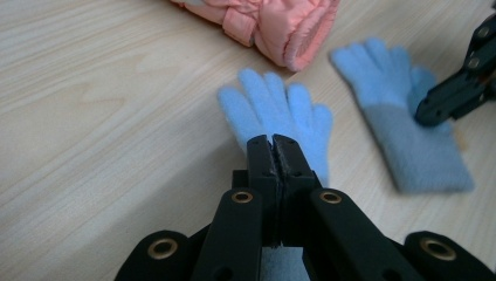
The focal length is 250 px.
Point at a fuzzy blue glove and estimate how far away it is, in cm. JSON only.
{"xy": [391, 84], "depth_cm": 20.7}
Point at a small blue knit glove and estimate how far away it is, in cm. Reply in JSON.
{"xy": [263, 111], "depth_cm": 15.6}
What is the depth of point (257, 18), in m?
0.164
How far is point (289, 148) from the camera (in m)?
0.097
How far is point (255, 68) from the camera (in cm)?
18.8
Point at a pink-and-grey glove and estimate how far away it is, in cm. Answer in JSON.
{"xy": [284, 26], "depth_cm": 15.0}
